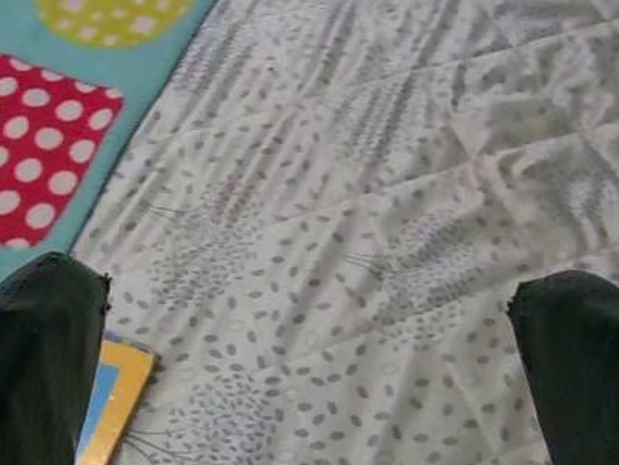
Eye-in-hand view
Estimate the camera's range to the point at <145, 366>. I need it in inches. 14.3 in
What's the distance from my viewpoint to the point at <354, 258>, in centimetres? 41.8 cm
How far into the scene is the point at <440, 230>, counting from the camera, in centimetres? 43.4 cm
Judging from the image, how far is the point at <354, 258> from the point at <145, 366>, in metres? 0.152 m
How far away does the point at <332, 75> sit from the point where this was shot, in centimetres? 49.4 cm
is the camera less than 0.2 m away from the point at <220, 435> no
